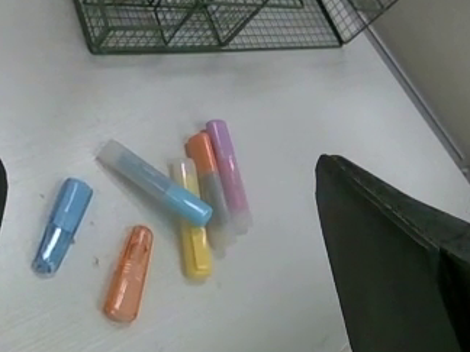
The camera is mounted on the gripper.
Q1. Which way is the yellow highlighter pen at column 195, row 246 from the gripper, left or right?
A1. right

Q2. Looking at the image, does the translucent blue highlighter pen at column 76, row 196 sit to the right of the end effector? Reply YES or NO.
A2. NO

Q3. What forward advance puts the fingertips level with the translucent blue highlighter pen at column 76, row 196?
A3. 6.5 in

